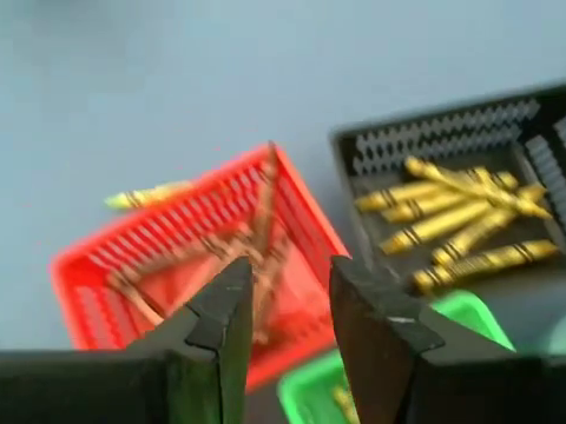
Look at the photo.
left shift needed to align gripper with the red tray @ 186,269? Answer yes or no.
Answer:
yes
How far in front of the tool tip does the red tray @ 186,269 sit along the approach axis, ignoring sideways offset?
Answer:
0.142 m
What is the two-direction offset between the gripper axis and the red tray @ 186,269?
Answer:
0.059 m to the left, 0.076 m down
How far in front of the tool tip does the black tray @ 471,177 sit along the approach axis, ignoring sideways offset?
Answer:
0.159 m
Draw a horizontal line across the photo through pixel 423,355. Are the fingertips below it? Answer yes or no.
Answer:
no
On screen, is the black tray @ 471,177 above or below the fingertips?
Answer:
above
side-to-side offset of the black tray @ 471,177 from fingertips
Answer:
0.137 m to the right
